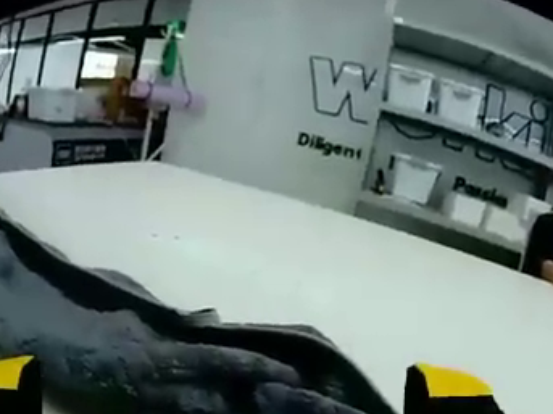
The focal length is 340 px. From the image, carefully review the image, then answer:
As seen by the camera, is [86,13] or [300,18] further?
[86,13]

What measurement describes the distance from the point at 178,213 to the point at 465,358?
549 mm

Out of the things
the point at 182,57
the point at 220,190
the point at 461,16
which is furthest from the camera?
the point at 182,57

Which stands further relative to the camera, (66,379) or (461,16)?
(461,16)

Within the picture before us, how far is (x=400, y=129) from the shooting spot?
2495mm

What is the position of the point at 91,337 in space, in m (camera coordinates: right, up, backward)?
(-0.116, -0.085, -0.186)

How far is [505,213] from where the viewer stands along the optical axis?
1.86 metres

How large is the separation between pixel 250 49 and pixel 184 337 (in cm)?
279.1

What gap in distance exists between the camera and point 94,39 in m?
3.86

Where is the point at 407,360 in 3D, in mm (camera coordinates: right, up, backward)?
(148, -162, -328)

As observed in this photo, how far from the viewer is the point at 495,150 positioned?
229.1 cm

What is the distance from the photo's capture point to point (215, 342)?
21.4cm

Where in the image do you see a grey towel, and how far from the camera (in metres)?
[165,366], 0.172 metres

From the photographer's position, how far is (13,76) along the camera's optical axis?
443.6cm

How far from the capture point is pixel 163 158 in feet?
9.64

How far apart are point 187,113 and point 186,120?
0.193 feet

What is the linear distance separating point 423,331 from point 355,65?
2515 millimetres

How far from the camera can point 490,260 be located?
7.623 feet
